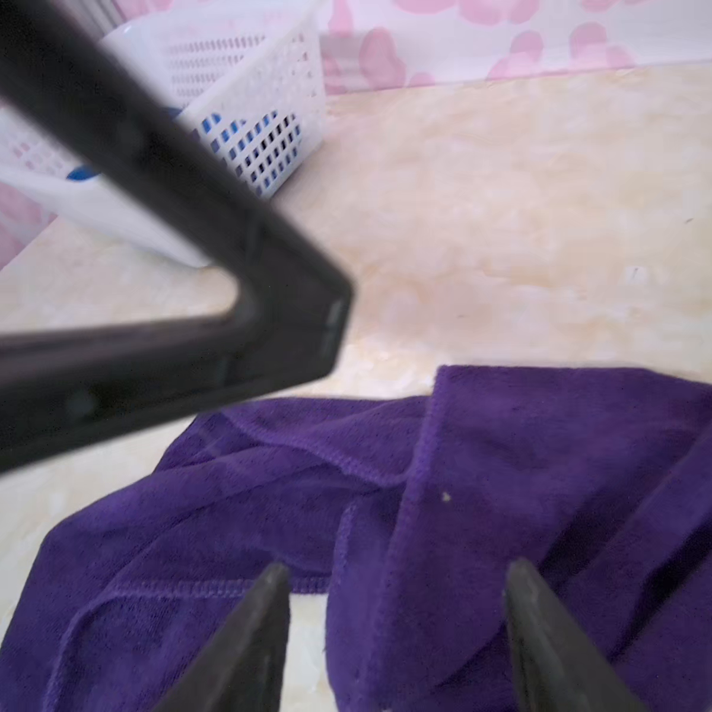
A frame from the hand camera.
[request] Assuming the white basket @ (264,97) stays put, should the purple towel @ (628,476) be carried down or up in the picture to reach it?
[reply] up
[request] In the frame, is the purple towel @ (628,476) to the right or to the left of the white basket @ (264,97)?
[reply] right
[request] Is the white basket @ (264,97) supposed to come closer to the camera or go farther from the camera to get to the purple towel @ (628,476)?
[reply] closer
